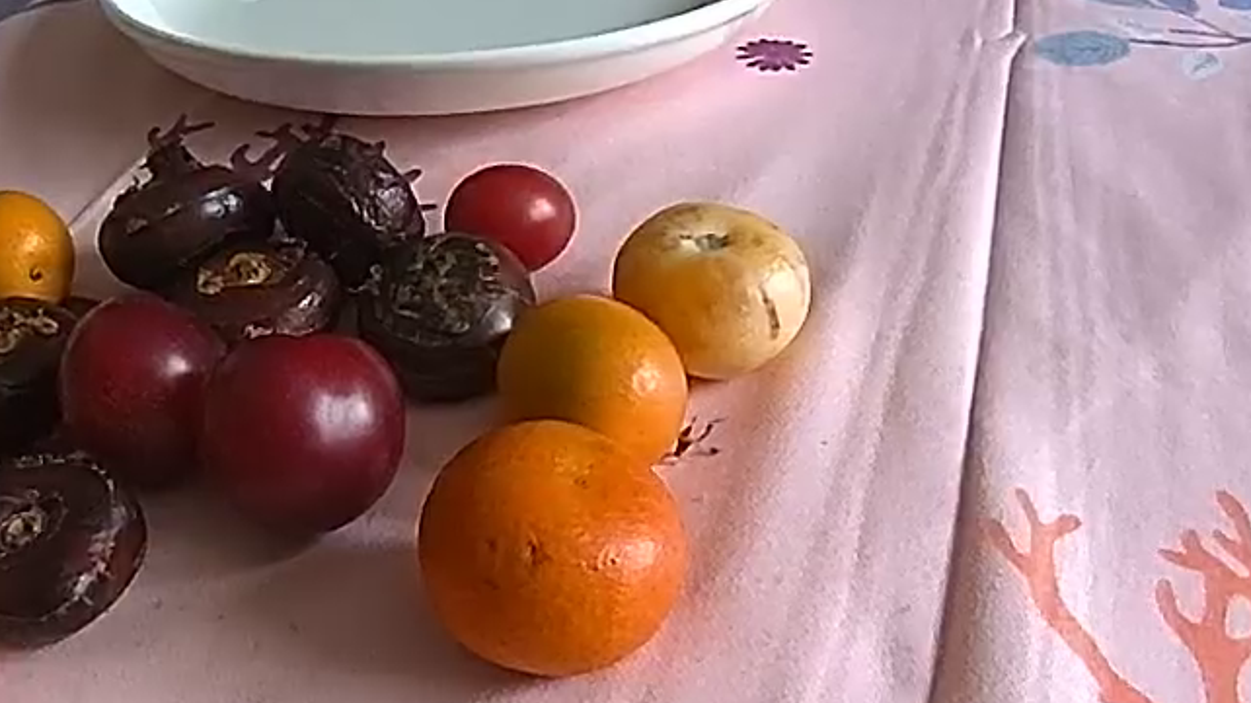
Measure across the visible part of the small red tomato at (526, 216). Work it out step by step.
Physical span ≈ 3.1 cm
Opposite edges: (460, 182), (572, 240)
Apparent span = √((572 − 460)² + (240 − 182)²) = 126 px
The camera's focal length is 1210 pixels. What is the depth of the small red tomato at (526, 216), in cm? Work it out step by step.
Distance = focal length × physical span / apparent span = 1210 × 3.1 / 126 = 29.8 cm
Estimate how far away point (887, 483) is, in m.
0.236
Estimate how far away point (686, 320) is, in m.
0.252
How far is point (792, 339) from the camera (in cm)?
25.9
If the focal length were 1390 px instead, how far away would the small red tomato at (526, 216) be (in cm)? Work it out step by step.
Distance = focal length × physical span / apparent span = 1390 × 3.1 / 126 = 34.2 cm
